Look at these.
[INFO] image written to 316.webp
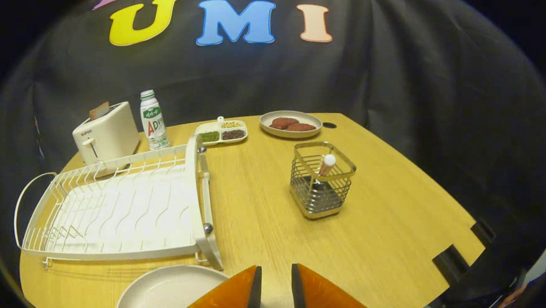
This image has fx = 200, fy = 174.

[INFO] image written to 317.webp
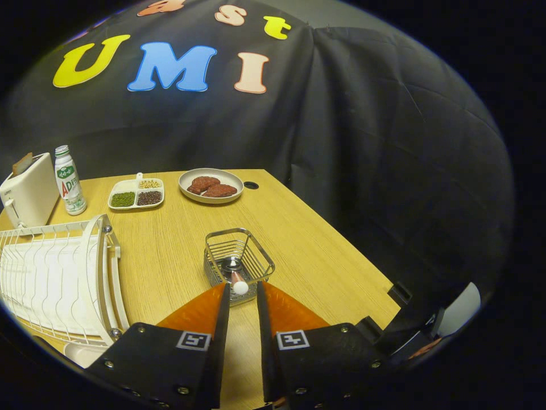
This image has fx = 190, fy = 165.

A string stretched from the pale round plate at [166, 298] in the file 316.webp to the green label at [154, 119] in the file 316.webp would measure 0.44 m.
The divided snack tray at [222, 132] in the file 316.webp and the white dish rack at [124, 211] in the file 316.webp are 0.38 m apart.
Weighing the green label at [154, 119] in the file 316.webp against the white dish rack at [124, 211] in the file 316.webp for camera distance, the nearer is the white dish rack.
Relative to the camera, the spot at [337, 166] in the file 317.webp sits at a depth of 0.93 m.
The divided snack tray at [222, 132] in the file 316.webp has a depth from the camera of 0.59 m.
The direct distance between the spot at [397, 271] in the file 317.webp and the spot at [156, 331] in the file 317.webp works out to 0.98 m.
